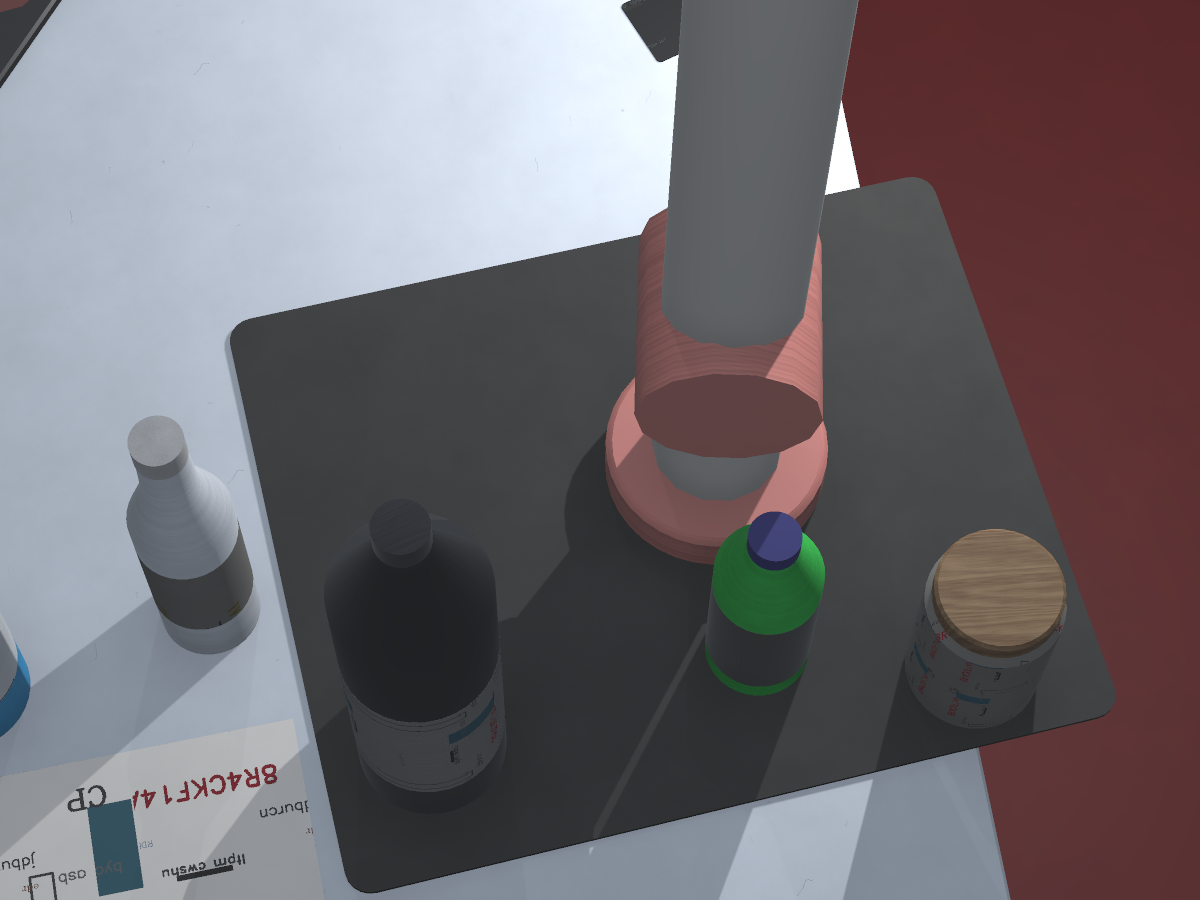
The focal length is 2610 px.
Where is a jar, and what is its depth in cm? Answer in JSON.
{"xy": [985, 628], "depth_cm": 144.6}
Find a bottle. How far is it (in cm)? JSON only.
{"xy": [189, 543], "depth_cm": 143.9}
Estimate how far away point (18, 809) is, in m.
1.528
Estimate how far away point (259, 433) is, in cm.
163.4
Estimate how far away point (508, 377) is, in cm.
165.3
